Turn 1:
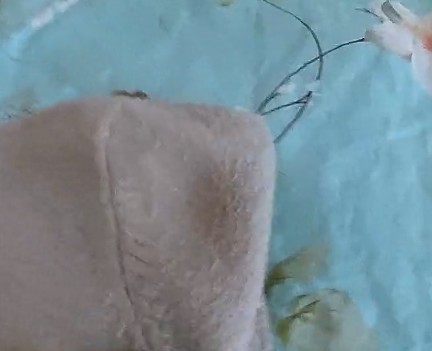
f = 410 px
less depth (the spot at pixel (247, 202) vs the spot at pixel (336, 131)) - the spot at pixel (247, 202)
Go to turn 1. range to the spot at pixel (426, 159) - 186 mm
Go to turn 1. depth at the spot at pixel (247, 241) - 134 mm
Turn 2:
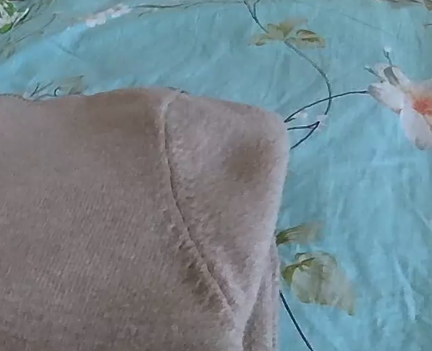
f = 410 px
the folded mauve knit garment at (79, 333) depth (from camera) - 134 mm
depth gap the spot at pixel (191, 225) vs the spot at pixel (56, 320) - 30 mm
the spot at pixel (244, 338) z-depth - 147 mm
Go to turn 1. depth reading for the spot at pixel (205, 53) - 275 mm
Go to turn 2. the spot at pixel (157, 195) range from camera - 180 mm
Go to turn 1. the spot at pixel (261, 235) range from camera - 137 mm
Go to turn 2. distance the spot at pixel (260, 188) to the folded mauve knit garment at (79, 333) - 103 mm
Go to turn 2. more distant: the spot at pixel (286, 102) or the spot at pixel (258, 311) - the spot at pixel (286, 102)
